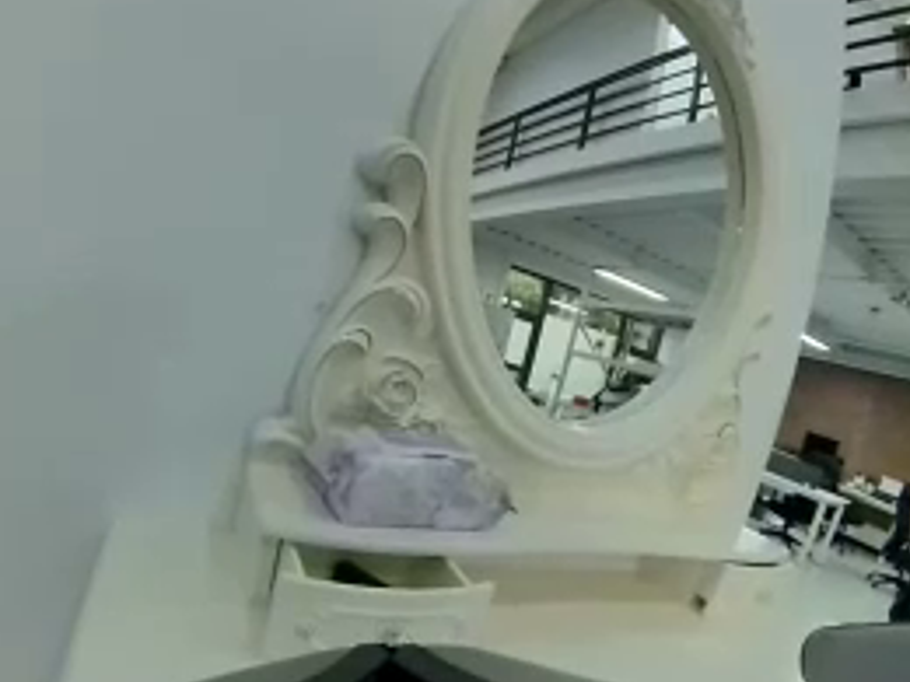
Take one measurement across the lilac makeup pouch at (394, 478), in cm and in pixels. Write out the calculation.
True span ≈ 15.6 cm
Opposite edges: (315, 474), (497, 485)
Apparent span = √((497 - 315)² + (485 - 474)²) = 182 px
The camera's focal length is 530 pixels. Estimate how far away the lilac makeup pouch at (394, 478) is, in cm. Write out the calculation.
Distance from the camera = focal length × true span / apparent span = 530 × 15.6 / 182 = 45.4 cm
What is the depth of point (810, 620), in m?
0.620
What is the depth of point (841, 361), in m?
5.452
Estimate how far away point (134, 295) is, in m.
0.455
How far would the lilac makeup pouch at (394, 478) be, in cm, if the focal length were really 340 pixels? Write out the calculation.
Distance from the camera = focal length × true span / apparent span = 340 × 15.6 / 182 = 29.1 cm
